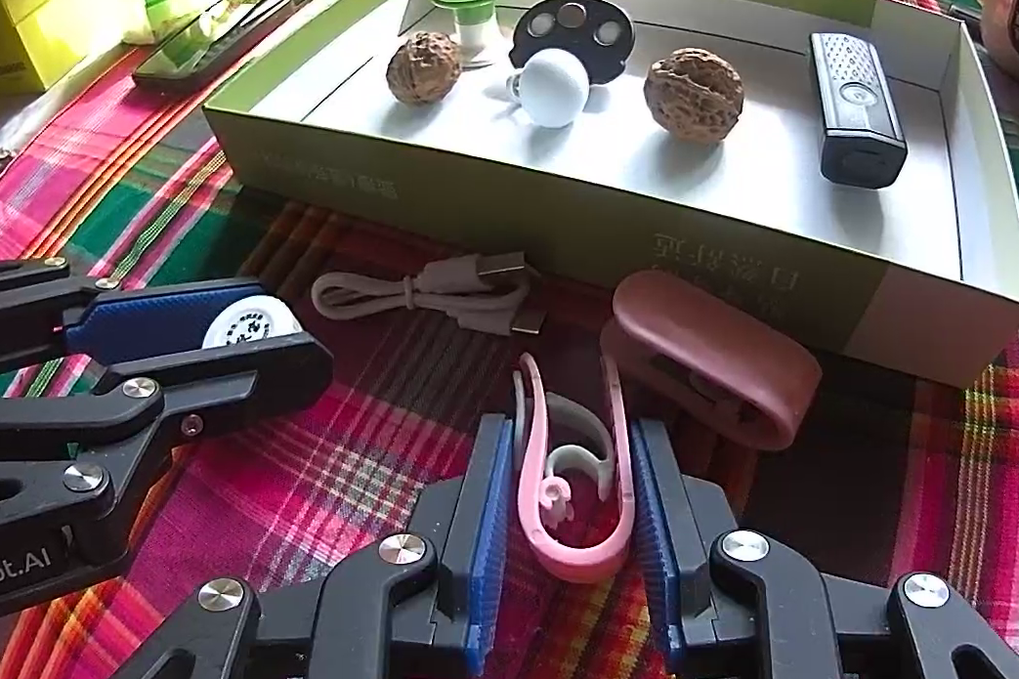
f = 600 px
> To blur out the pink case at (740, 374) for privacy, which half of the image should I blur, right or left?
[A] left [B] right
B
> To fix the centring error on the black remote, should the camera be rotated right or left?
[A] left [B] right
B
